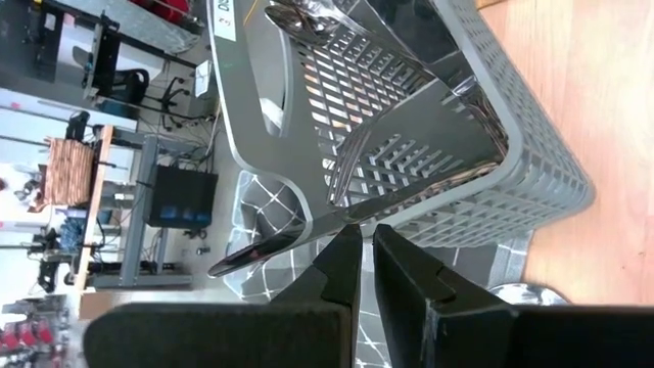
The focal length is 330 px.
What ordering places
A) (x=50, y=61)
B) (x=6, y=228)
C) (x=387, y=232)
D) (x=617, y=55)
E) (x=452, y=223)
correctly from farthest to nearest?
(x=6, y=228) > (x=50, y=61) > (x=617, y=55) > (x=452, y=223) > (x=387, y=232)

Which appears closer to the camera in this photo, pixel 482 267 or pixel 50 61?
pixel 482 267

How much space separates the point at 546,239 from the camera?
227mm

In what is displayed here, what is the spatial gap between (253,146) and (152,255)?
11.537 ft

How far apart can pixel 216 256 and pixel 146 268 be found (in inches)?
36.10

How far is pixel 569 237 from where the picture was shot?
217mm

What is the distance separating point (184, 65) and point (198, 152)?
45.20 inches

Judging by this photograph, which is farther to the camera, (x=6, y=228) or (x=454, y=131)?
(x=6, y=228)

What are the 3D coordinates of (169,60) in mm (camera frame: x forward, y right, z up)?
(3400, -1666, 1308)

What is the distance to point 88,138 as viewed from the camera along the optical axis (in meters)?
2.86

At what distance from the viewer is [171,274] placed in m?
2.99

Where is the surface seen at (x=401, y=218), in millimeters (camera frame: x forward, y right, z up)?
(139, 30, -13)

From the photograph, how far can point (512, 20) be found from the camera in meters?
0.27

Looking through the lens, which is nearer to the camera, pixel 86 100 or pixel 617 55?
pixel 617 55

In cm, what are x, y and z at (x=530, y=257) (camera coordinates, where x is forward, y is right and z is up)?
(23.2, 14.2, -4.9)

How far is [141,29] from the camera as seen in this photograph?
356.6cm

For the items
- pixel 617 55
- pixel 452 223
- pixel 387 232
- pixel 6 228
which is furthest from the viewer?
pixel 6 228

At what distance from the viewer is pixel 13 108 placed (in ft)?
9.66

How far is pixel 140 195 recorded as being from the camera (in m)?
2.64

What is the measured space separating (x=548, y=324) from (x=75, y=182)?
9.928 ft

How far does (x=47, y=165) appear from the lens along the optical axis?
7.522ft

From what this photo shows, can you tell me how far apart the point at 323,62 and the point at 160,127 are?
12.276 feet

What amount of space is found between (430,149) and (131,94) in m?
3.60
